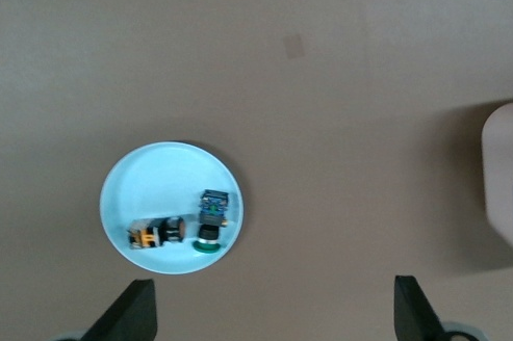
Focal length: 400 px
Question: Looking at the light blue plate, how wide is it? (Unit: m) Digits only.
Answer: 0.19

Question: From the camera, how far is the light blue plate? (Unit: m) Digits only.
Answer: 0.54

